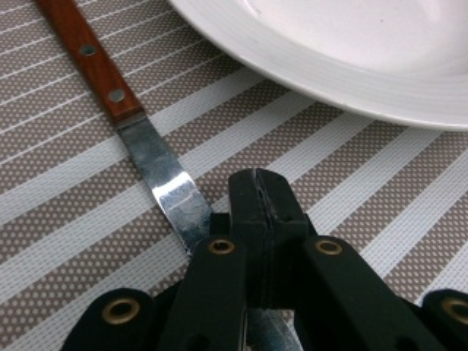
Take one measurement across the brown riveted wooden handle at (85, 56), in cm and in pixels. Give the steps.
Real span ≈ 1.2 cm
Opposite edges: (76, 63), (101, 47)
Span in pixels = √((101 - 76)² + (63 - 47)²) = 30 px
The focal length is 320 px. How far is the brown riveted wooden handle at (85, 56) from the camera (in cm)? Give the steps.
Distance = focal length · real span / span in pixels = 320 · 1.2 / 30 = 12.8 cm
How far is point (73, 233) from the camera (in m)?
0.105
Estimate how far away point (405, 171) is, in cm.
12.8
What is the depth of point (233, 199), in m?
0.084
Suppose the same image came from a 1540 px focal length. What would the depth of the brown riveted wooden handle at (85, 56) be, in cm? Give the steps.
Distance = focal length · real span / span in pixels = 1540 · 1.2 / 30 = 61.6 cm
